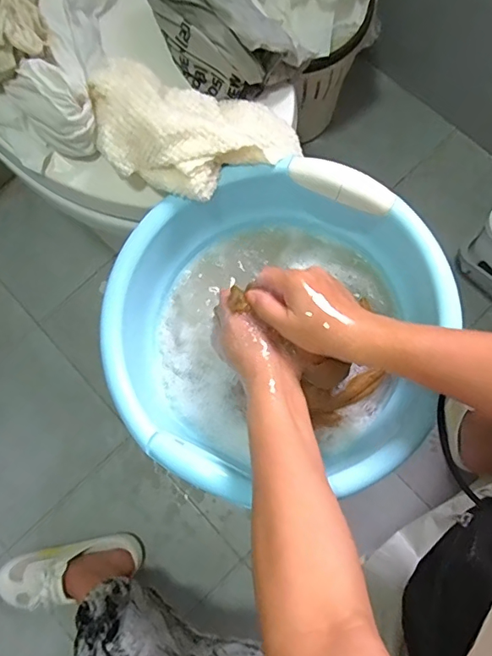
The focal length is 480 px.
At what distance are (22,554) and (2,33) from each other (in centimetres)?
79.2

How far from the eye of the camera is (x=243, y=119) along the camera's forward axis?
1.651 feet

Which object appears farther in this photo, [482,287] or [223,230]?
[482,287]

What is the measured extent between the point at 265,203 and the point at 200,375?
0.213 metres

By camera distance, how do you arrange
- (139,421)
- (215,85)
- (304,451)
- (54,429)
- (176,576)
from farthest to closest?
(54,429) → (176,576) → (215,85) → (139,421) → (304,451)

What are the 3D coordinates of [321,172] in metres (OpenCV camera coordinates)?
(0.078, -0.161, 0.494)

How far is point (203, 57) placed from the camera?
507 millimetres

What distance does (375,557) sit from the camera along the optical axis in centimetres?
61.3

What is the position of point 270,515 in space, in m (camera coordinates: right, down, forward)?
(0.018, 0.136, 0.344)

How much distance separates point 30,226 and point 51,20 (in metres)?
0.615

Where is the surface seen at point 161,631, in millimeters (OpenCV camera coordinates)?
(-104, 375, 582)

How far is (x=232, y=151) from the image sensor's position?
48.1cm

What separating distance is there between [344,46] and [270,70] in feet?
1.032

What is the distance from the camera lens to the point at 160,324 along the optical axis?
1.828 ft

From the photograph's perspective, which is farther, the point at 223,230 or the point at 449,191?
the point at 449,191

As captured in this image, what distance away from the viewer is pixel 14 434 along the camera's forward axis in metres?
0.942

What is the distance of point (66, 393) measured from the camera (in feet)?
3.203

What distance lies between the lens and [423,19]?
895 mm

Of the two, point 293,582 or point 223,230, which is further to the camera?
point 223,230

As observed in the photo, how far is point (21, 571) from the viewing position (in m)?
0.797

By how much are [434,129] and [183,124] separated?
2.427 ft

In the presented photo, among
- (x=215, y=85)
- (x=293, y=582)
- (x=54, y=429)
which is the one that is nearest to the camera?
(x=293, y=582)

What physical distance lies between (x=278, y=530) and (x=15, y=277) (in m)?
0.893
